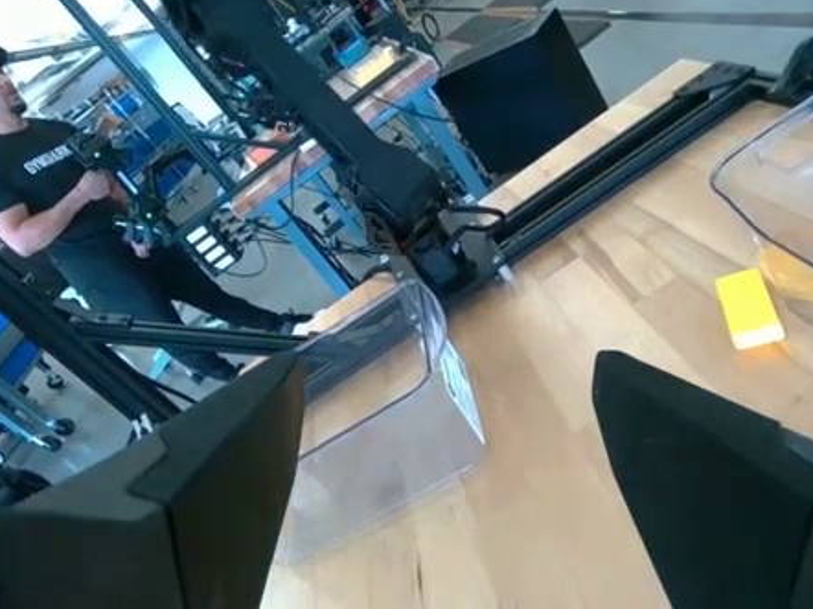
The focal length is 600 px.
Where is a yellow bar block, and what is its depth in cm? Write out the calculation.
Pixel: (751, 317)
Edge pixels: (726, 317), (769, 302)
Apparent span = sqrt((769 - 726)**2 + (317 - 302)**2) = 46 px
Actual span ~ 2.9 cm
Depth = focal length * actual span / apparent span = 600 * 2.9 / 46 = 37.8 cm
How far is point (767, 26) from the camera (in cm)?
247.8
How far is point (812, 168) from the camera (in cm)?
48.7
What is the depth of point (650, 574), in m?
0.327
